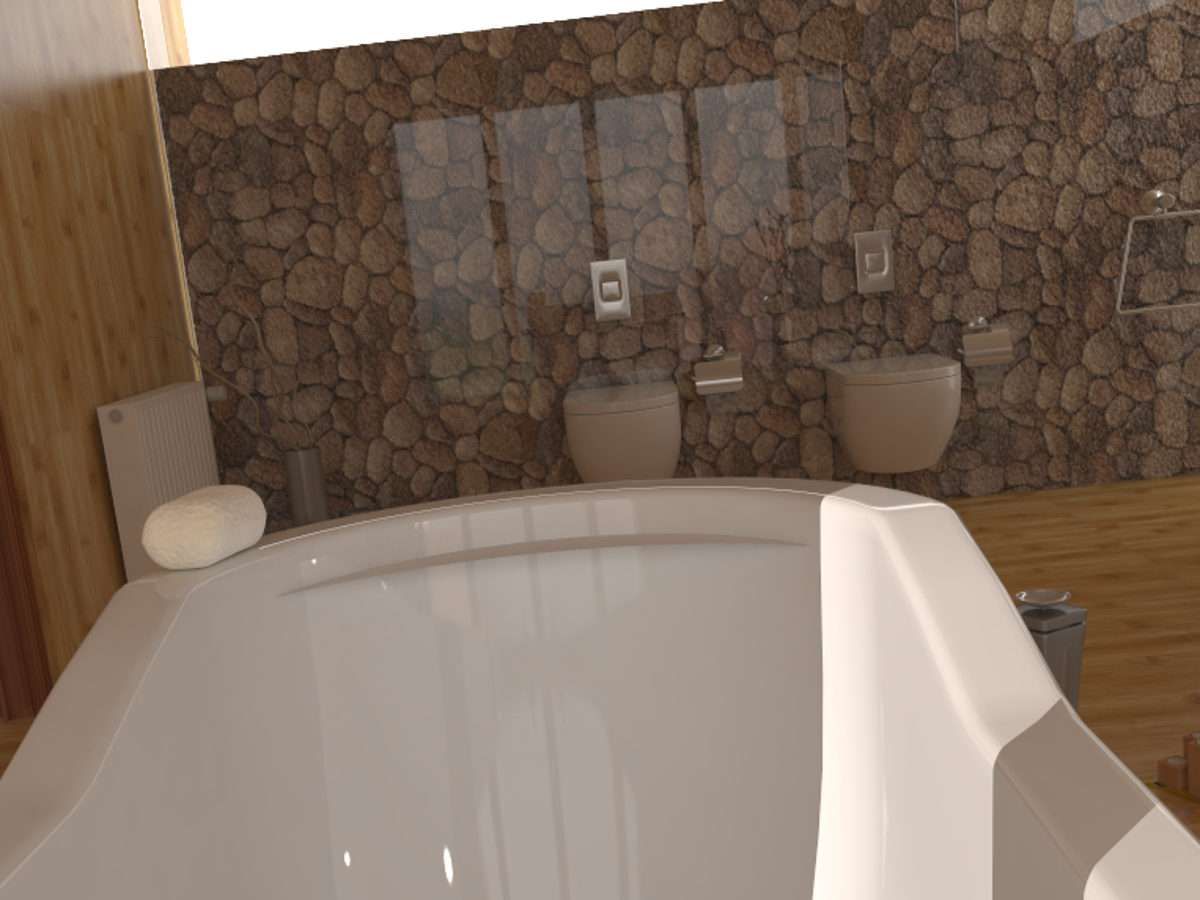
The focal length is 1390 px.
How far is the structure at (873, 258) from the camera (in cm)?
464.4
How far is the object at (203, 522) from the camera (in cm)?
153.7
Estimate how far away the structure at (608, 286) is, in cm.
470.0
